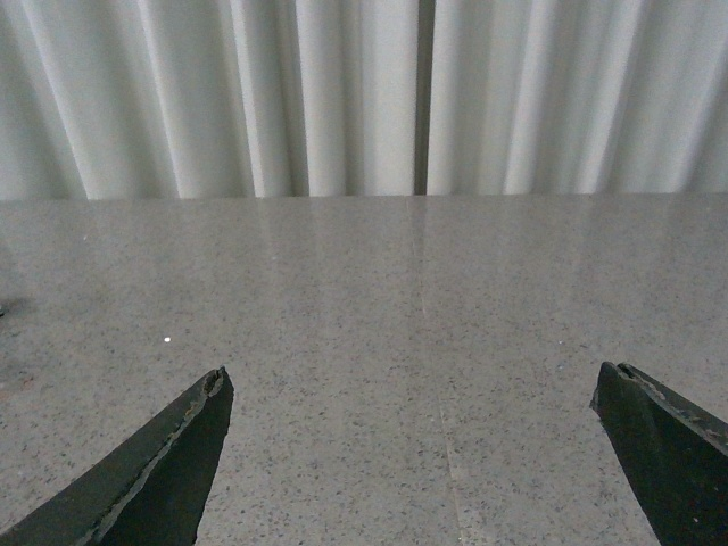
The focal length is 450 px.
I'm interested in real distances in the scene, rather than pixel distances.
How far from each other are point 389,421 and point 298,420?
0.198 feet

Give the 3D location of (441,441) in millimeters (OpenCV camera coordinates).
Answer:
(48, 102, 283)

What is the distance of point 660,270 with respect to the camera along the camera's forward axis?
0.466m

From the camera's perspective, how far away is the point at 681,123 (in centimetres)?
64.2

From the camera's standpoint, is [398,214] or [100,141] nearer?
[398,214]

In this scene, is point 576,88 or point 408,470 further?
point 576,88

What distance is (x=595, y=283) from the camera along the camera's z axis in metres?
0.443

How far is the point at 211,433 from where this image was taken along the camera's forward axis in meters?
0.088

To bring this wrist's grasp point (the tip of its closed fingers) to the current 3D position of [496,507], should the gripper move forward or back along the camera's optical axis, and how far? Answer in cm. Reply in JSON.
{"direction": "forward", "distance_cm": 14.5}

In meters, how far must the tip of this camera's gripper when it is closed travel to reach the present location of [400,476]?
0.188

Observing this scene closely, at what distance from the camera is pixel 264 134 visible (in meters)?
0.651

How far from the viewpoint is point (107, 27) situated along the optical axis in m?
0.595

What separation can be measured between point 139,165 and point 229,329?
17.32 inches

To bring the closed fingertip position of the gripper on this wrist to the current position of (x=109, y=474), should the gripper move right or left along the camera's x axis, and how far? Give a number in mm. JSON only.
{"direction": "left", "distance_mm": 46}

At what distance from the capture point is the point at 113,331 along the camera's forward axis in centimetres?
39.1

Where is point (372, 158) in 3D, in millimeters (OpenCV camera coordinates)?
(12, -180, 681)

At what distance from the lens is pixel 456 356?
0.353 m

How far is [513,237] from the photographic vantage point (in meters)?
0.540

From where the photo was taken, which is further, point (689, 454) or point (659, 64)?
point (659, 64)

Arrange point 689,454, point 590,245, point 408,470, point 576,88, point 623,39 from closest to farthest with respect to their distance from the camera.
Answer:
point 689,454
point 408,470
point 590,245
point 623,39
point 576,88

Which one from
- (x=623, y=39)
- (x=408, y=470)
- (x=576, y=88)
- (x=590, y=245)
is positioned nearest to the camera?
(x=408, y=470)

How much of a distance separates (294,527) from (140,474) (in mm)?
200

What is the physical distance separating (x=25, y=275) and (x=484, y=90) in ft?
1.997

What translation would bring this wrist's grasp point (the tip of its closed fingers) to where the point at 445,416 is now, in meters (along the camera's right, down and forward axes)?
(0.046, 0.070, 0.200)

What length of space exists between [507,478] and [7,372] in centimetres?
37.3

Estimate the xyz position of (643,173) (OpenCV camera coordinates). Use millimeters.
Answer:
(427, -161, 689)

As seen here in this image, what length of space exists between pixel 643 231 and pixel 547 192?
169 mm
